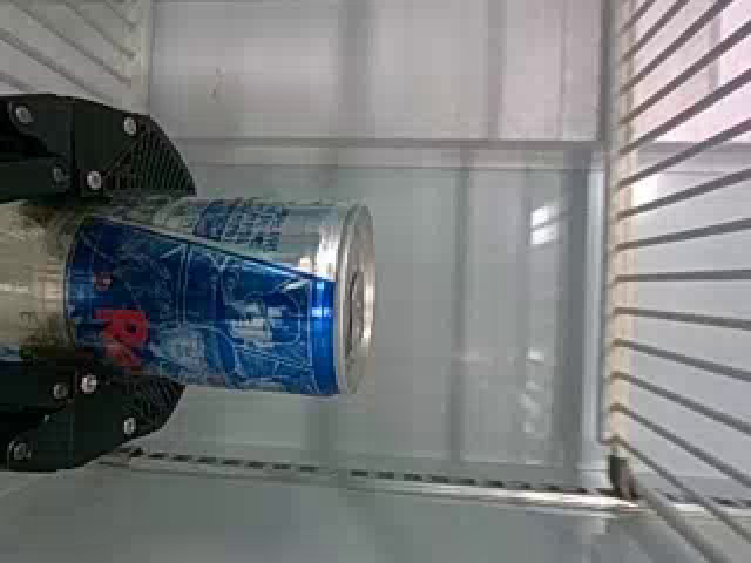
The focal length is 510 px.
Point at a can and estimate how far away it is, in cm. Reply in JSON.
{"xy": [210, 292], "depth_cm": 12.2}
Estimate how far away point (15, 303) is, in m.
0.125
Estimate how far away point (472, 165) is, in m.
0.300
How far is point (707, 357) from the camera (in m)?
0.286
